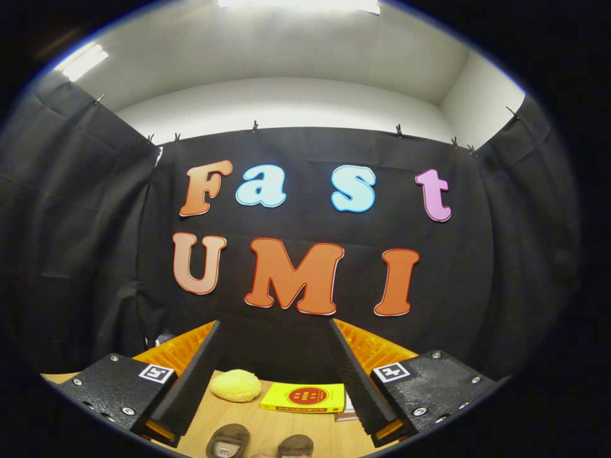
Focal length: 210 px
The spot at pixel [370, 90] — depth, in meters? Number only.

1.24

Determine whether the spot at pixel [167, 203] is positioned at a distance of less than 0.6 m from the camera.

No.

